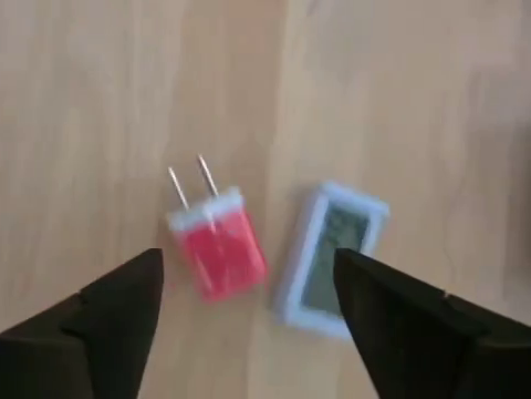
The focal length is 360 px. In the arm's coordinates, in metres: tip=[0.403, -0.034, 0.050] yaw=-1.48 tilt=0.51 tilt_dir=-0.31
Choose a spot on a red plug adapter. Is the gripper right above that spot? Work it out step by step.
Red plug adapter: at (220, 246)
Going straight down, the gripper lands at: (230, 259)
Error right in the image ≈ -0.004 m
Error up in the image ≈ 0.004 m
Image right, in the arm's axes = (cos(yaw), sin(yaw)) = (cos(-1.48), sin(-1.48)) = (0.091, -0.996)
Image up, in the arm's axes = (-sin(yaw), cos(yaw)) = (0.996, 0.091)
Move = error right × image right + error up × image up = -0.004 × (0.091, -0.996) + 0.004 × (0.996, 0.091) = (0.004, 0.004) m
Target = tip + move = (0.403, -0.034) + (0.004, 0.004) = (0.407, -0.030) m
Distance to move = √(0.004² + 0.004²) = 0.006 m
Lined up (within 0.02 m)? 0.006 < 0.02, so yes
